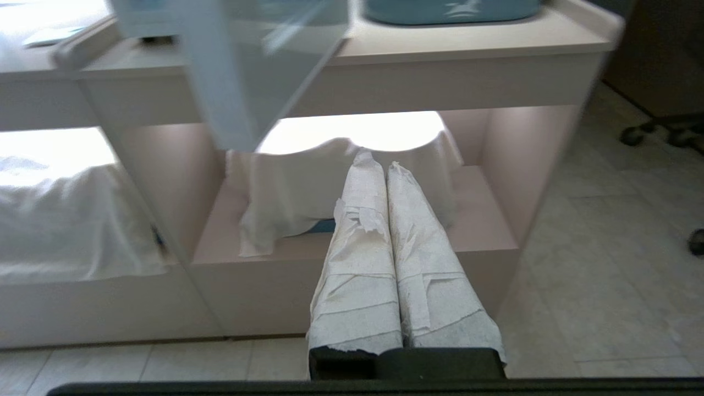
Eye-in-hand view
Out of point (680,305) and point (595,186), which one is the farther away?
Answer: point (595,186)
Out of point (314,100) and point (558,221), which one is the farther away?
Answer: point (558,221)
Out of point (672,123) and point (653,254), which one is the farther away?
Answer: point (672,123)
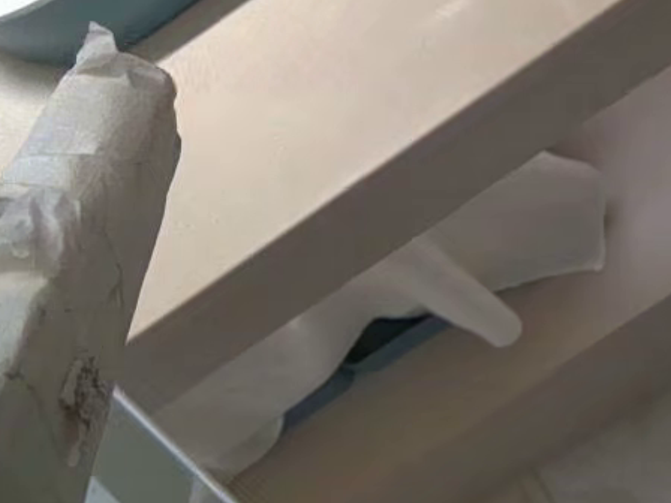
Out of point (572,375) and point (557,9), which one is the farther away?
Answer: point (572,375)
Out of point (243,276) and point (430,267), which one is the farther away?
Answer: point (430,267)
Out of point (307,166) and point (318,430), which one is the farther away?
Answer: point (318,430)
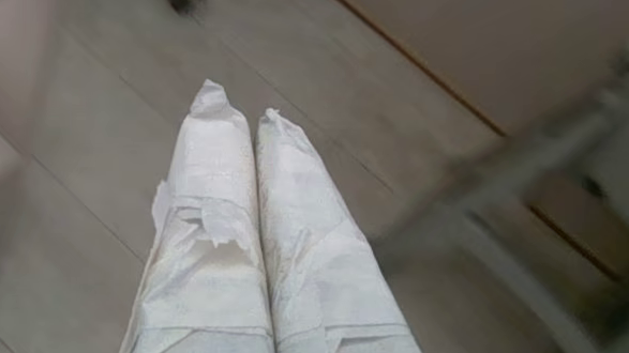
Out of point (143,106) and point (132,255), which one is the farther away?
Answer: point (143,106)
